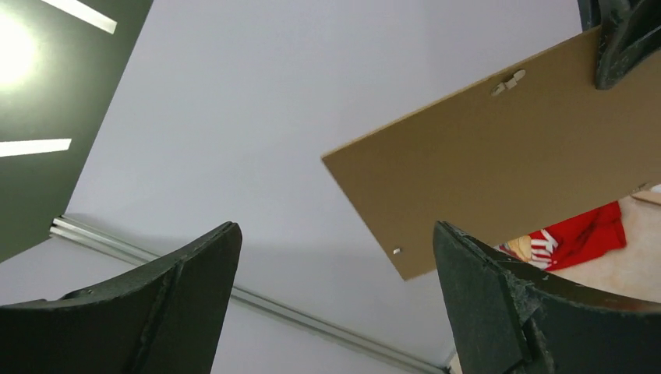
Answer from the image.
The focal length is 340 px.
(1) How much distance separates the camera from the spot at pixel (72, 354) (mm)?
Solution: 56 mm
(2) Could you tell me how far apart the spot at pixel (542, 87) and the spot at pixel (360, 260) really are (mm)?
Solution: 605 mm
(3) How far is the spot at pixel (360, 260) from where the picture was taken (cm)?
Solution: 77.8 cm
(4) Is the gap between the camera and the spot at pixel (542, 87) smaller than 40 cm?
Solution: yes
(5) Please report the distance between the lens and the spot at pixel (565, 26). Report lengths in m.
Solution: 0.713 m
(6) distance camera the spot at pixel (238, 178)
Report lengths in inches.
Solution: 28.2 in
